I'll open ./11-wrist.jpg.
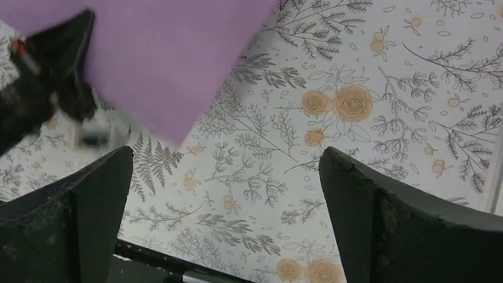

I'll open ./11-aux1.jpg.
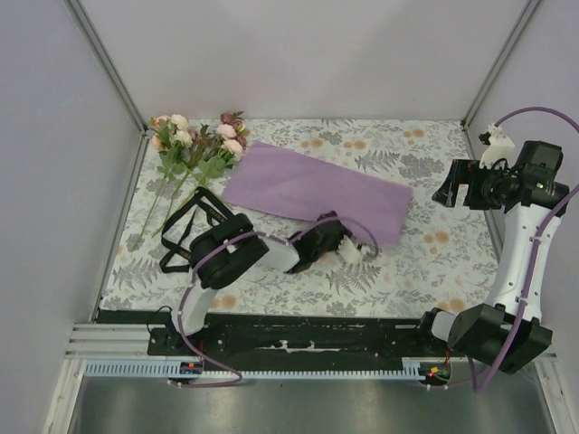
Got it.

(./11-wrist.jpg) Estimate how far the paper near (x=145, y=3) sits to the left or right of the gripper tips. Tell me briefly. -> It's 9.3 centimetres to the left.
